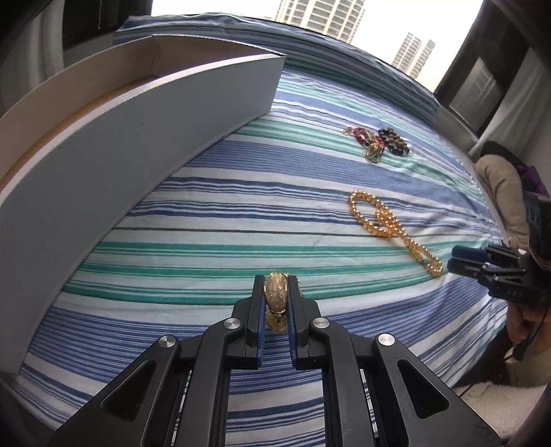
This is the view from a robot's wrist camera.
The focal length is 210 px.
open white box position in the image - [131, 113]
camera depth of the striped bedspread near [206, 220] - 17 cm
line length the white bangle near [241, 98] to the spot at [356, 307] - not in frame
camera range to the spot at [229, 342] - 7 cm
